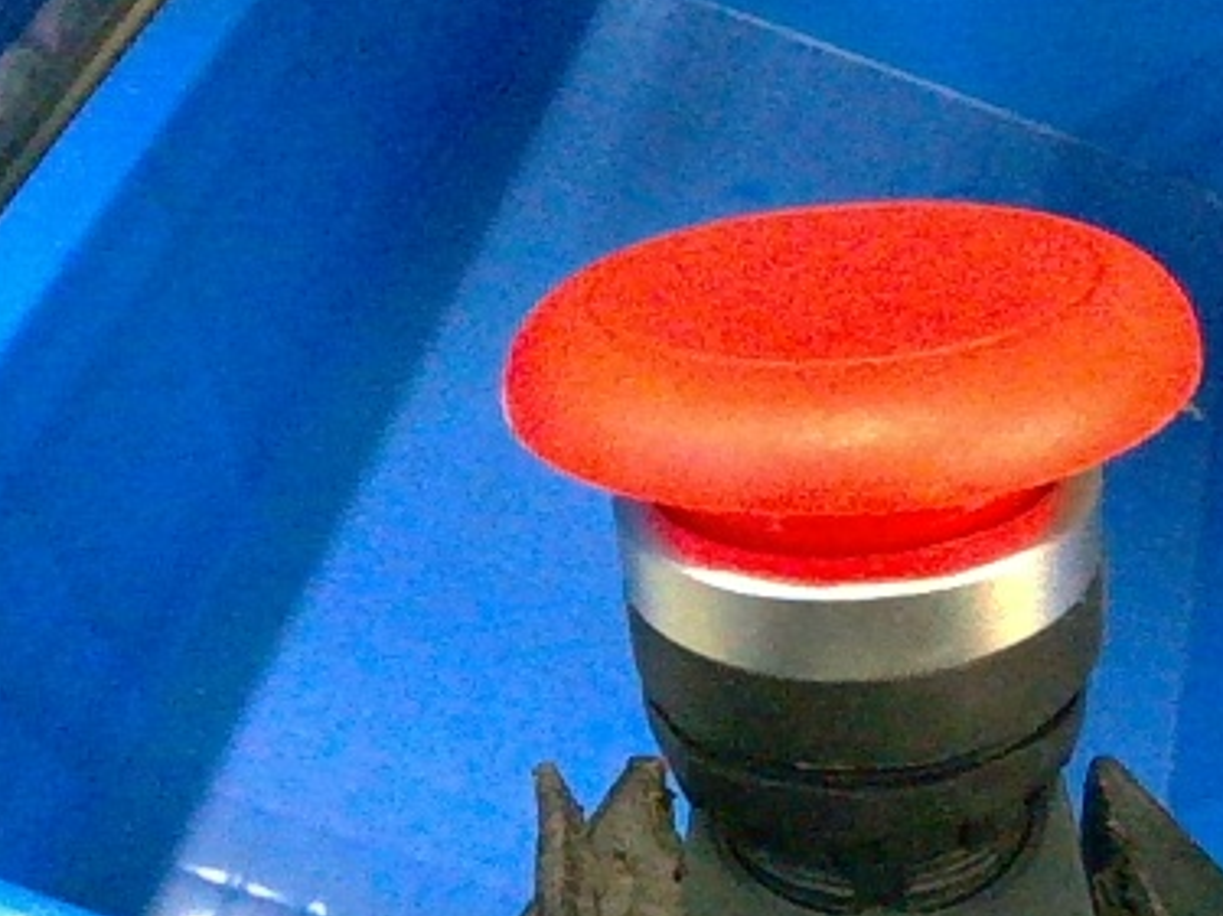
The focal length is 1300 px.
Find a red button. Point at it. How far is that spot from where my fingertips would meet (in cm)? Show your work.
Where the fingertips would meet: at (876, 806), depth ≈ 10.0 cm
Red button: at (856, 353), depth ≈ 6.9 cm
Ahead = object depth - fingertip depth = 6.9 - 10.0 = -3.1 cm
Right of the fingertips ≈ -0.4 cm
Down from the fingertips ≈ -3.1 cm
Total distance = √(ahead² + right² + down²) = √((-3.1)² + (-0.4)² + (-3.1)²) = 4.4 cm
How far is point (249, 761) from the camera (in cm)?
36.7
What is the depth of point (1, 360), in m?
0.241
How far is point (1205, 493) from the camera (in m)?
0.492
